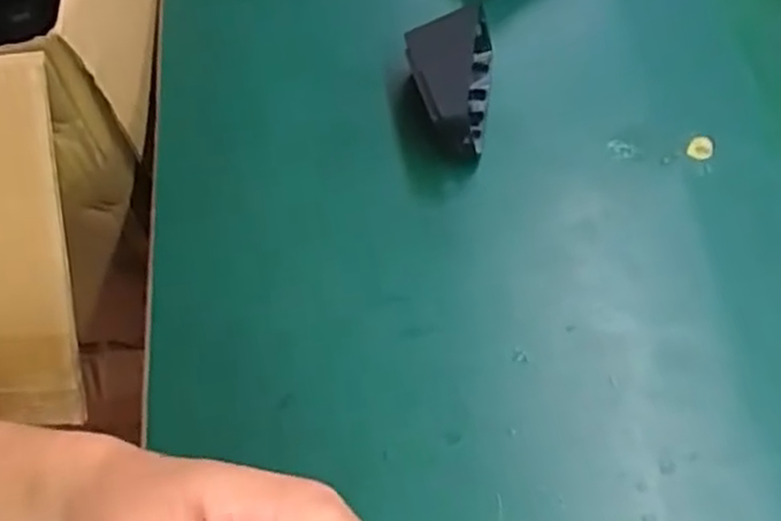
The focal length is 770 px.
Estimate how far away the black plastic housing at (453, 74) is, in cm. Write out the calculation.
Opposite edges: (462, 5), (462, 162)
True size ≈ 7.6 cm
Size in pixels = 162 − 5 = 157 px
Distance from the camera = focal length × true size / size in pixels = 770 × 7.6 / 157 = 37.3 cm
